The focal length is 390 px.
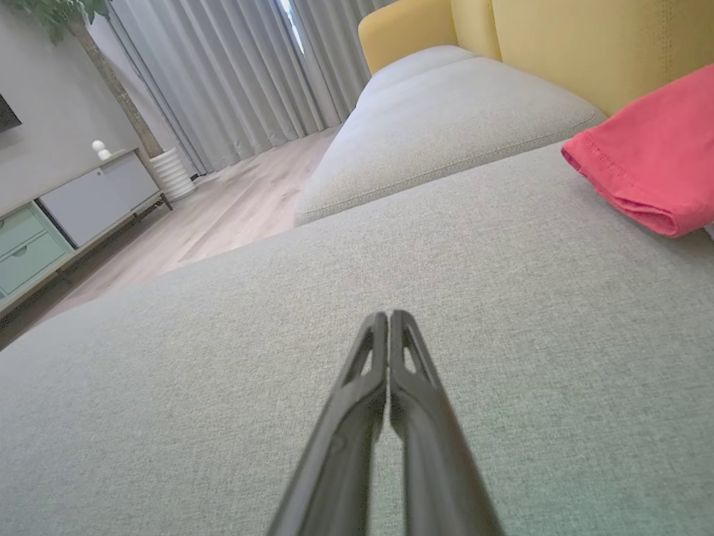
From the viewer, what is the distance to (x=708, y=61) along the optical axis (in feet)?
1.506

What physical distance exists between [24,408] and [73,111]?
3.279 metres

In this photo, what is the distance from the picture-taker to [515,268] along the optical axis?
246mm

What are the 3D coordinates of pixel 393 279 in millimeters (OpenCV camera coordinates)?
(27, 8, 284)

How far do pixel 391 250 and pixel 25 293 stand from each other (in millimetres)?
2283

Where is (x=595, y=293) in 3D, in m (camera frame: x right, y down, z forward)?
(0.130, 0.014, 0.205)

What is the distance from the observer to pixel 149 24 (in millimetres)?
3448

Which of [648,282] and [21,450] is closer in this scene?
[648,282]

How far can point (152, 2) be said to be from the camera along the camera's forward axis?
3.364 meters

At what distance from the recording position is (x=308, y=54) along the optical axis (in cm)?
341.0

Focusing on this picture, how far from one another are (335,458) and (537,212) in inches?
11.05

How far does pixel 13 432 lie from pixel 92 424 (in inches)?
4.04

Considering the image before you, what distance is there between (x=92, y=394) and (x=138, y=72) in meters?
4.151

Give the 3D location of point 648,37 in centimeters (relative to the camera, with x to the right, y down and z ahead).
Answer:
(37.5, -30.0, 48.8)

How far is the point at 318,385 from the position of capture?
228mm

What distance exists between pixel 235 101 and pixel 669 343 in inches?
158.12

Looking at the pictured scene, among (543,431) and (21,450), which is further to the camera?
(21,450)

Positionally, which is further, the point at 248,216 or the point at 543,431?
the point at 248,216

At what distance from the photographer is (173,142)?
151.92 inches

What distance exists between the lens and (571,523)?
5.14 inches

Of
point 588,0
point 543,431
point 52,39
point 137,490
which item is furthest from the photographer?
point 52,39

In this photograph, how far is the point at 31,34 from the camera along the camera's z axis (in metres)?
2.749

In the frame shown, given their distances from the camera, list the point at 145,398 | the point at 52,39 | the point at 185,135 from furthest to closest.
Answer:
the point at 185,135 > the point at 52,39 > the point at 145,398
